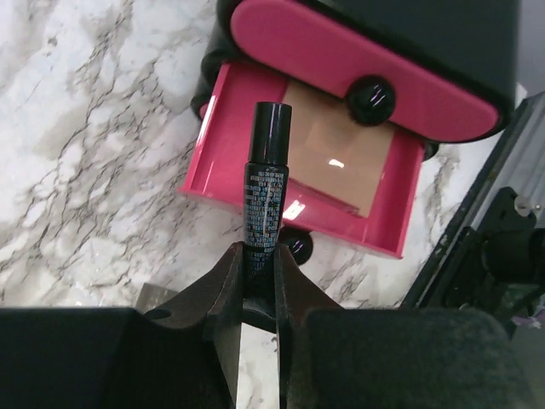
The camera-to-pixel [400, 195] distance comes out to 27.2 centimetres.
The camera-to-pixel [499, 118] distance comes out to 20.6 centimetres.
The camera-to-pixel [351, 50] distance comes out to 17.9 centimetres.
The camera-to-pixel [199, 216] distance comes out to 30.4 centimetres.
